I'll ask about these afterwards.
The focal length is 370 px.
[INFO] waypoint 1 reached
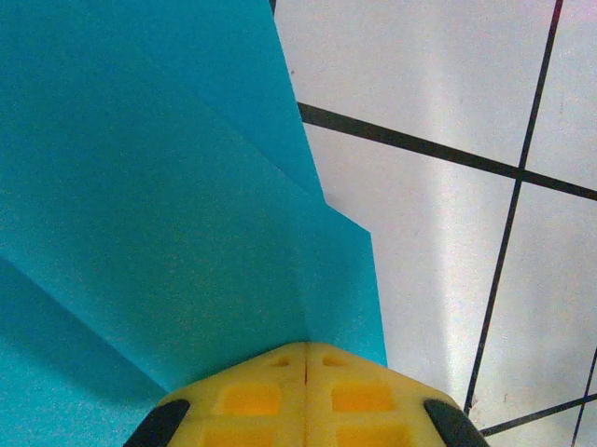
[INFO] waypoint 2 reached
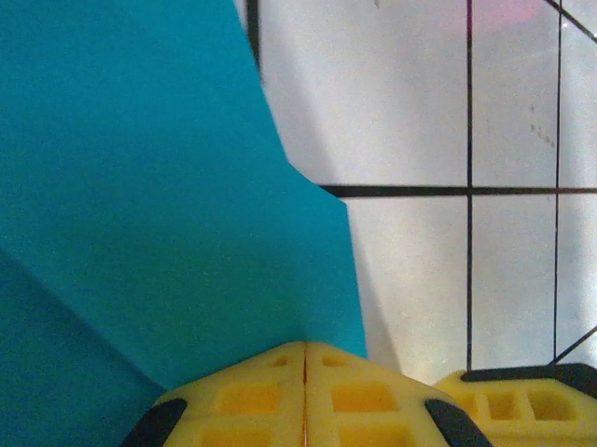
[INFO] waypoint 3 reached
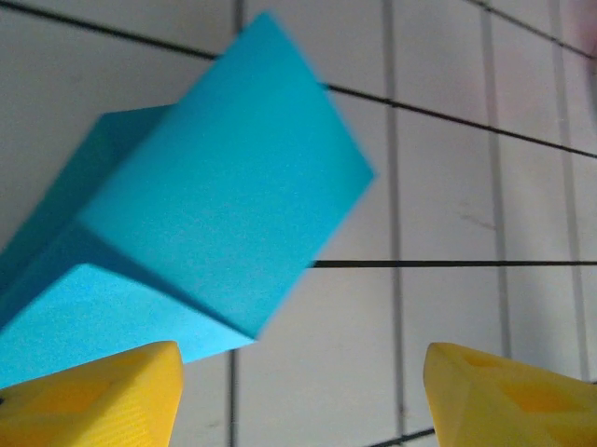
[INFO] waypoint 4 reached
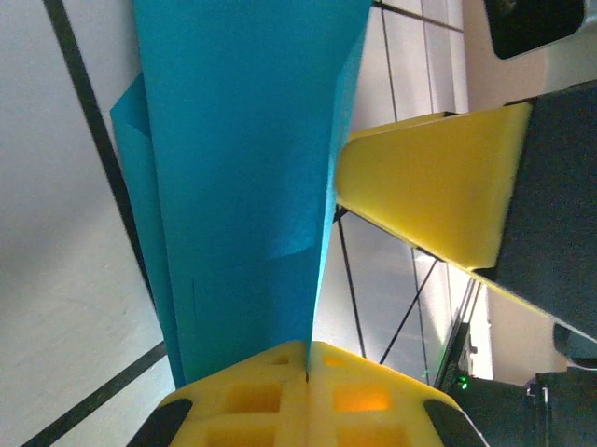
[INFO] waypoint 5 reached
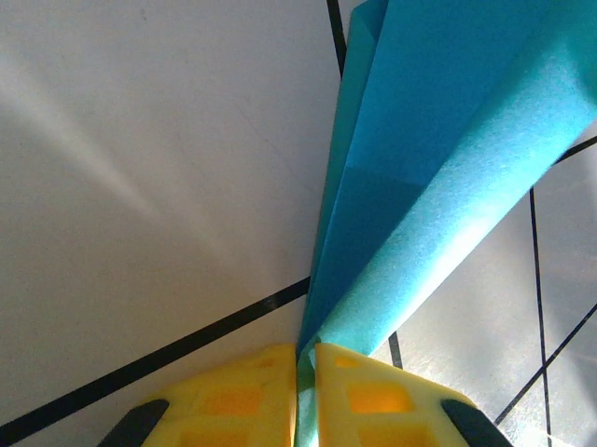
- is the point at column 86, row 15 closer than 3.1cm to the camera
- No.
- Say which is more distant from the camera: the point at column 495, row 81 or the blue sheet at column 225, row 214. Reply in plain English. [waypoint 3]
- Farther: the point at column 495, row 81
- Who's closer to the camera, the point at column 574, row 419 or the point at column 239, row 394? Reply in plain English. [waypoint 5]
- I'd say the point at column 239, row 394.
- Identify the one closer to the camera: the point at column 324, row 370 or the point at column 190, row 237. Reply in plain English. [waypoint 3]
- The point at column 190, row 237 is the nearer one.
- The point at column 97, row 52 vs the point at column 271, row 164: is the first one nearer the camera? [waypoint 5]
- Yes.
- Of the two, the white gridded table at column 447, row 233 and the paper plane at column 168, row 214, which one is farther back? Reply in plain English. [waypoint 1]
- The farther one is the white gridded table.
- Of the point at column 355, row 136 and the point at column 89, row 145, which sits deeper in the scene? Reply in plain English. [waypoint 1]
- Probably the point at column 355, row 136.
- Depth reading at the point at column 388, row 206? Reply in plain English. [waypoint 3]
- Roughly 22.1cm.
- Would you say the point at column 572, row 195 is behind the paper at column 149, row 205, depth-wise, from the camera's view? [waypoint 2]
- Yes.
